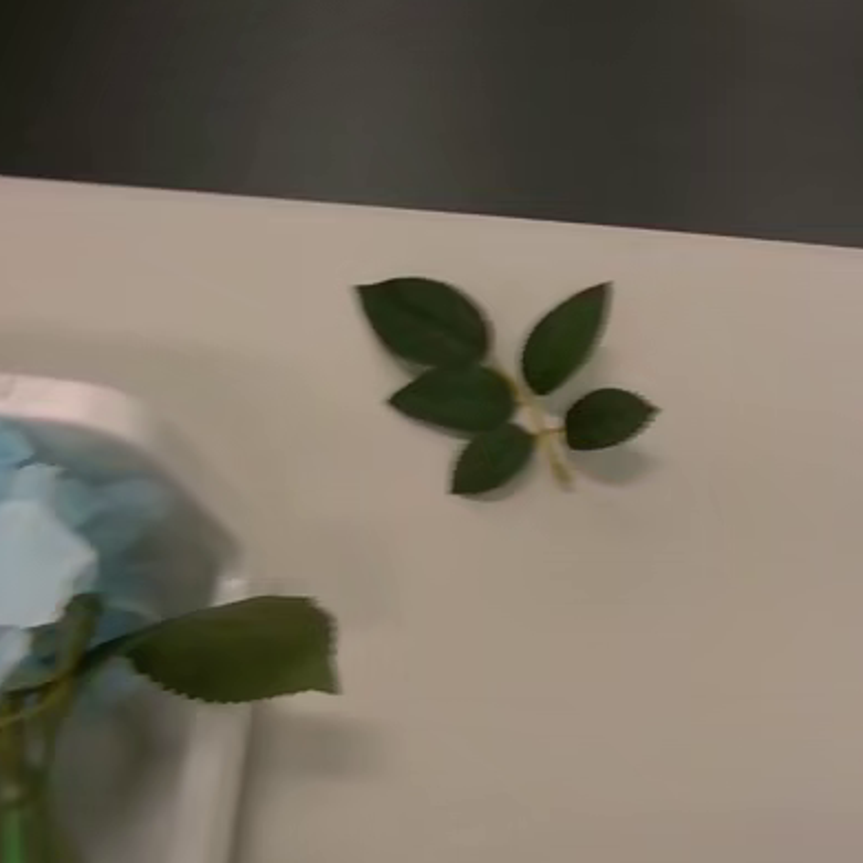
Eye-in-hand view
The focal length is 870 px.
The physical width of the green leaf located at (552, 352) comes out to 3 cm.
